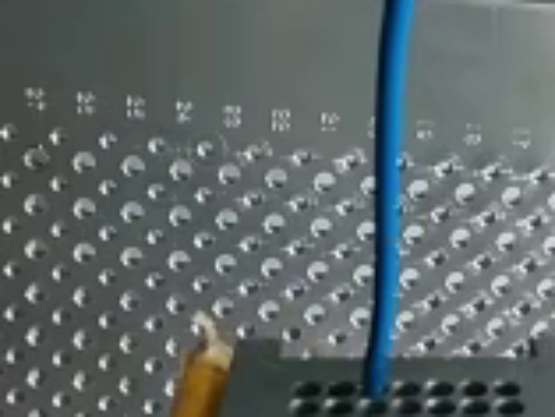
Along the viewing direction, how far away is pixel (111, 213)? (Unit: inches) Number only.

18.1

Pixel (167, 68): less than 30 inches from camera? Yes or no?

Yes

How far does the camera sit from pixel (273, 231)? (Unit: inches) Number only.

17.9

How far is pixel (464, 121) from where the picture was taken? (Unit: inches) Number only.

17.1

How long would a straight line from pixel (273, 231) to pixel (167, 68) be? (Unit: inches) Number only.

3.2

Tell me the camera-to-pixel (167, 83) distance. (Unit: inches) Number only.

17.4

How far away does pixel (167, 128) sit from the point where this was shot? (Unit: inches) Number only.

17.6

